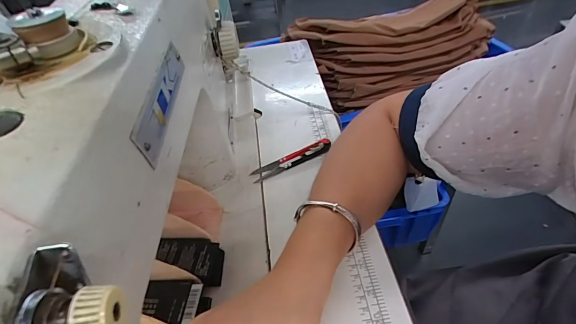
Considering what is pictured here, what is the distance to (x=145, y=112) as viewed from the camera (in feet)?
0.593

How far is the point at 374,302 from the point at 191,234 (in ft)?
0.588

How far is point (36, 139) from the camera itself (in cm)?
12.8

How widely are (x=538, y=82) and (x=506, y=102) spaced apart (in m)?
0.027

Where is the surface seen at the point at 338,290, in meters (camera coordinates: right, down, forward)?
(0.045, 0.115, 0.303)

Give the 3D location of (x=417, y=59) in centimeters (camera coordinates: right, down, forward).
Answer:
(23.7, -18.8, 61.7)

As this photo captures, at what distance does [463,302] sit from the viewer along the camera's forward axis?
1.423 feet

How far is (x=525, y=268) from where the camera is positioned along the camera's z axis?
0.458 meters

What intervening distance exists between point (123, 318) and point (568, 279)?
485mm

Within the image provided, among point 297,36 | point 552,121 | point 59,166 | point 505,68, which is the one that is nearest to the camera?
point 59,166

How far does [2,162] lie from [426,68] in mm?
645

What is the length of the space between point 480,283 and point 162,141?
1.517ft

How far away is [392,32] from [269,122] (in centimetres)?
31.1

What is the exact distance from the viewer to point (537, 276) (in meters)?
0.440

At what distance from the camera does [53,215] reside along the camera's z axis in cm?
11.1

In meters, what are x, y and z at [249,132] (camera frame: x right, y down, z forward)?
(-0.053, -0.040, 0.464)

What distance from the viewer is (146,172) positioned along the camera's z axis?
0.556ft

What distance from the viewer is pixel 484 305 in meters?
0.424

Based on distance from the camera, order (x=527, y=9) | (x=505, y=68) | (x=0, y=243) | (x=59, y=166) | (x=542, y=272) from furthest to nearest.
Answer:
(x=527, y=9), (x=542, y=272), (x=505, y=68), (x=59, y=166), (x=0, y=243)

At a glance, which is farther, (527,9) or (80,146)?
(527,9)

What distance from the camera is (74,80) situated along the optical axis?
0.504ft

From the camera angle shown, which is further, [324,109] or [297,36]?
[297,36]

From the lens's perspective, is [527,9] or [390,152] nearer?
[390,152]
